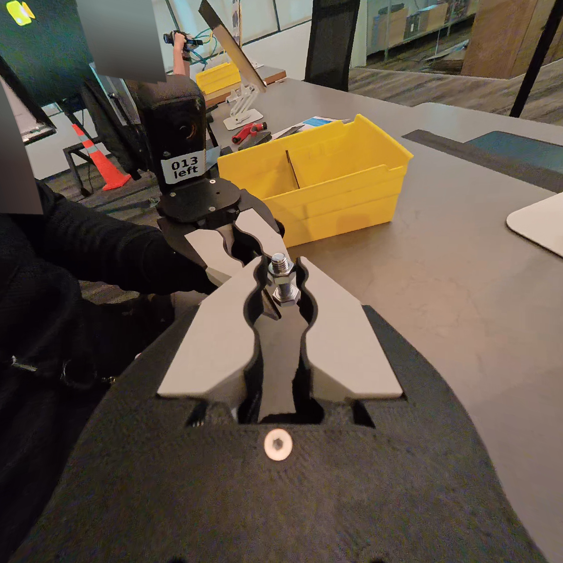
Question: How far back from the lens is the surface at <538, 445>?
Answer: Somewhere near 17.7 cm.

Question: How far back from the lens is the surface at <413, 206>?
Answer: Somewhere near 38.9 cm.

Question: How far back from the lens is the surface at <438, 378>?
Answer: Somewhere near 6.7 cm.

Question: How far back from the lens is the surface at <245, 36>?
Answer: Somewhere near 381.7 cm.

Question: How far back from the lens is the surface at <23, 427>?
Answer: Somewhere near 17.2 cm.

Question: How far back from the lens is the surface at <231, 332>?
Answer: Somewhere near 8.1 cm.

